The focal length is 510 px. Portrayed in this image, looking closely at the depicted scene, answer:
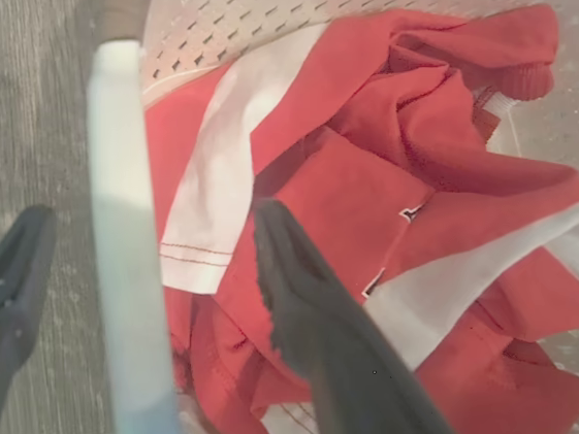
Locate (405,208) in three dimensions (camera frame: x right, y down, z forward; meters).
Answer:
(0.044, -0.004, 0.216)

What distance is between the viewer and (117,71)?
85mm

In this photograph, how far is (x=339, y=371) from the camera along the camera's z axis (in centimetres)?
7.6

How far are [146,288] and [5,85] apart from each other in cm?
18.9

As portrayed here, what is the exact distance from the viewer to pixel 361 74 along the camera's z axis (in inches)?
9.13

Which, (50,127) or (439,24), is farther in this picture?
(439,24)

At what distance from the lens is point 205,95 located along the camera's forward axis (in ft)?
0.713

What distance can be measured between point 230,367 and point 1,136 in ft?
0.474

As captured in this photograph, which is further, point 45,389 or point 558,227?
point 45,389

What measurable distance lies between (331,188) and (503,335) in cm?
10.3

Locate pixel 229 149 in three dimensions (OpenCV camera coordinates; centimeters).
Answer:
(-2.5, -2.8, 21.0)

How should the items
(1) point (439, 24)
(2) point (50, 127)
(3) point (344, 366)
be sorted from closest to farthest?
(3) point (344, 366), (2) point (50, 127), (1) point (439, 24)

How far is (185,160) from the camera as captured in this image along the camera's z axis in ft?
0.686

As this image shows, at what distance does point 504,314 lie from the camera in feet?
0.790

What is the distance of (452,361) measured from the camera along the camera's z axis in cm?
24.5

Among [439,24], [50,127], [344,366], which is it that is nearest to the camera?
[344,366]

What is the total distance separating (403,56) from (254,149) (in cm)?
8.8

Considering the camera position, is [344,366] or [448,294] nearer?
[344,366]

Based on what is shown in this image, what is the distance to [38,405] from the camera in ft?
0.722

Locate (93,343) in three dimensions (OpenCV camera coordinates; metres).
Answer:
(-0.091, 0.061, 0.232)

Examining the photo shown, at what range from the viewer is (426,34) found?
0.832 ft

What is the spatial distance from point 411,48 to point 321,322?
20.6 cm

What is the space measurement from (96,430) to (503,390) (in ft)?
0.610
